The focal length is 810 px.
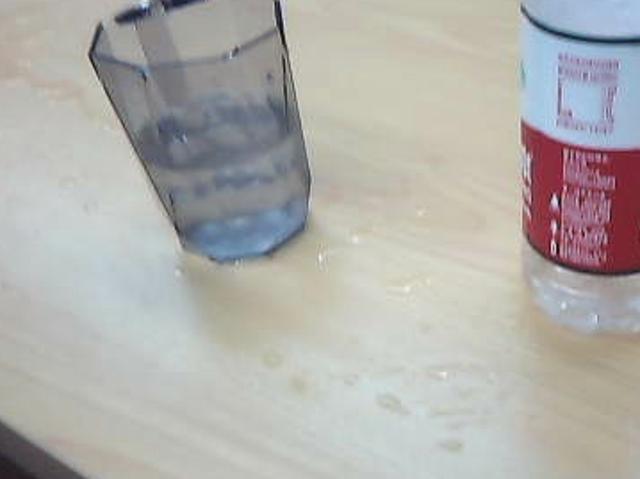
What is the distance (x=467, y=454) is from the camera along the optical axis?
273 millimetres

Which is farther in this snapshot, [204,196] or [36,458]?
[204,196]

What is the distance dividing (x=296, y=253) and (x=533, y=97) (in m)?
0.16

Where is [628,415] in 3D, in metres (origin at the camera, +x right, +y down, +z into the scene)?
(0.109, 0.062, 0.274)

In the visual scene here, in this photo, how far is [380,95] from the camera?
501 mm

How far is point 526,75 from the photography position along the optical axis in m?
0.26

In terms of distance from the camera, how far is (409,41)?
1.835 ft

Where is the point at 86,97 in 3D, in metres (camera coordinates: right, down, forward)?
(-0.149, -0.091, 0.556)

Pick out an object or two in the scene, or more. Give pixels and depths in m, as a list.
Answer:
- bottle (621, 109): 0.237 m
- mug (205, 125): 0.341 m

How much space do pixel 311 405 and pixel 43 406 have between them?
10.5 cm

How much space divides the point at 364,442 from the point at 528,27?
0.495 feet

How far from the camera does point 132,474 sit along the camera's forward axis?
29.3cm

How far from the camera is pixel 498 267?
35.1cm

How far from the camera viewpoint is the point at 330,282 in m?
0.36

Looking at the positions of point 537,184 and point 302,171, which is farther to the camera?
point 302,171

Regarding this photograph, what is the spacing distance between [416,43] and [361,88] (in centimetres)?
6.9

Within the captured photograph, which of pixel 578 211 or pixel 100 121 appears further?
pixel 100 121

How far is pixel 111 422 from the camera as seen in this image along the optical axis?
1.032 feet
